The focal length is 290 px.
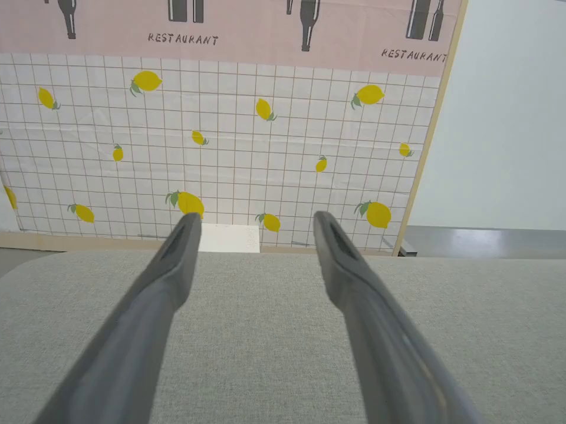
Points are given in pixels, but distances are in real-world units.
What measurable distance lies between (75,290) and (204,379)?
0.192 m

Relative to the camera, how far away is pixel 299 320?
28.9 cm

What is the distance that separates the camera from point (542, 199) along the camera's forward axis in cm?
122.7

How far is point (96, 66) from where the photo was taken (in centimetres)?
66.4

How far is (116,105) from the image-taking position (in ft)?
2.337

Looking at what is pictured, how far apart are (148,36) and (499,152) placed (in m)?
1.220

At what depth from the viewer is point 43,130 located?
0.712m

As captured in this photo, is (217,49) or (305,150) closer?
(217,49)

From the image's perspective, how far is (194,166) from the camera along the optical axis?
817mm

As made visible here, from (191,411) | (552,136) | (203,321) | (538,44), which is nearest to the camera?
(191,411)

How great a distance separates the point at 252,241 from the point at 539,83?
3.597ft

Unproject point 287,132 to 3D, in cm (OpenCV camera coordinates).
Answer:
(1.1, -22.5, 80.9)

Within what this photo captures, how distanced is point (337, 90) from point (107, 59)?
1.984 ft

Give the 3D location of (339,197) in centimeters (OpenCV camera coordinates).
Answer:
(17.2, -4.7, 91.5)

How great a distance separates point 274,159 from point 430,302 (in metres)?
0.590

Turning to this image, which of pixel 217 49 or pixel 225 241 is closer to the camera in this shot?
pixel 217 49

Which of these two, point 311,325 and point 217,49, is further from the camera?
point 217,49

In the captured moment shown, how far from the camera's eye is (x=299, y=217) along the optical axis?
929mm

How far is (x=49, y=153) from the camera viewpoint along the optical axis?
74.3 cm

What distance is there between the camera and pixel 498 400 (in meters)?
0.236

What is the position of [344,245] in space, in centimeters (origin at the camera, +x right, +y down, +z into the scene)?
(1.9, 1.1, 9.5)

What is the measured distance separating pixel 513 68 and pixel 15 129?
1555 mm

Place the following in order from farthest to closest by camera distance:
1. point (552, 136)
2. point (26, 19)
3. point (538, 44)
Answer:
point (552, 136)
point (538, 44)
point (26, 19)
